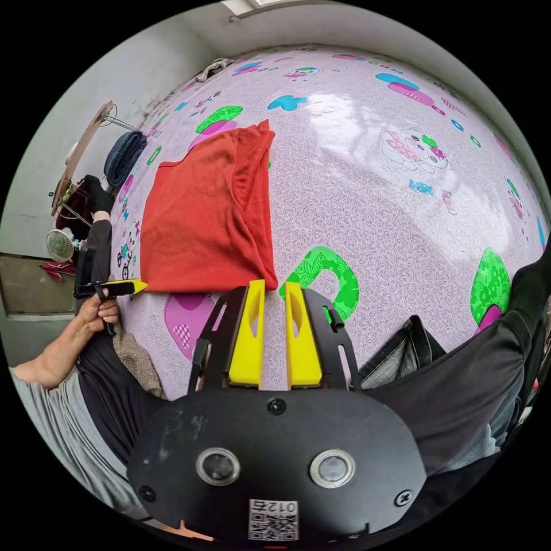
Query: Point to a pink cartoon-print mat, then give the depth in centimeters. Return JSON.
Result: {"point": [373, 218], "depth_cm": 20}
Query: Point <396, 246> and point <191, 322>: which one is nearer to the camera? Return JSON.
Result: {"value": "point <396, 246>"}
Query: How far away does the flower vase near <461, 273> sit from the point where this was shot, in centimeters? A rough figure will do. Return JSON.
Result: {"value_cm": null}
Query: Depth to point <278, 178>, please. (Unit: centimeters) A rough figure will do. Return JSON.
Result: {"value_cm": 25}
